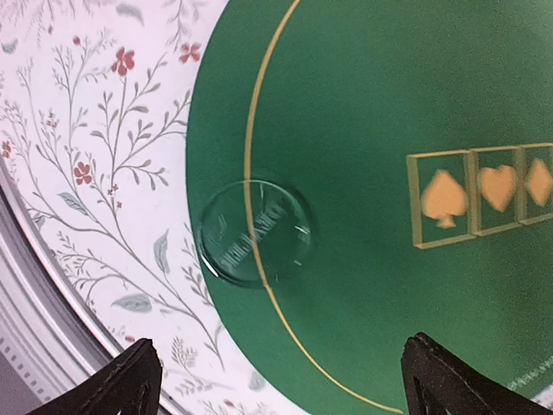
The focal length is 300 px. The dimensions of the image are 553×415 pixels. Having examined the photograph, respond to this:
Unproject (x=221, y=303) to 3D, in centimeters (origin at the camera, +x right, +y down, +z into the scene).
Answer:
(-3.4, 5.9, 17.1)

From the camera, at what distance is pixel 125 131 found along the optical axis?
16.0cm

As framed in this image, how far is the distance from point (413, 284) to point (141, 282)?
0.569 ft

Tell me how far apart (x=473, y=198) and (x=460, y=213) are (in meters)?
0.014

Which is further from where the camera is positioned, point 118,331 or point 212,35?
point 118,331

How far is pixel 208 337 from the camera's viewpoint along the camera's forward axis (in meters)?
0.177

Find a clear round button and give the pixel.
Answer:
[252,232]

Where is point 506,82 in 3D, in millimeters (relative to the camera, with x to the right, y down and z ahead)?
(158, -85, 148)

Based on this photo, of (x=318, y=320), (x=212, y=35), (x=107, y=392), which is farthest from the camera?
(x=318, y=320)

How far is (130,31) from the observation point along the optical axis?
0.151 meters

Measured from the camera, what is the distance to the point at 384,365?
17.6 centimetres

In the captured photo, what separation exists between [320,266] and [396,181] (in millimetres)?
65

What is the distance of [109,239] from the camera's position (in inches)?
6.66

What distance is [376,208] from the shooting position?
162 mm

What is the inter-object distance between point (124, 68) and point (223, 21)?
2.69 inches

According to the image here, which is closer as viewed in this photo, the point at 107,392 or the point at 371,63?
the point at 107,392

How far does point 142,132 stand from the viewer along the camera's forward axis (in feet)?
0.525

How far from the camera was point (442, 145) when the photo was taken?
156mm
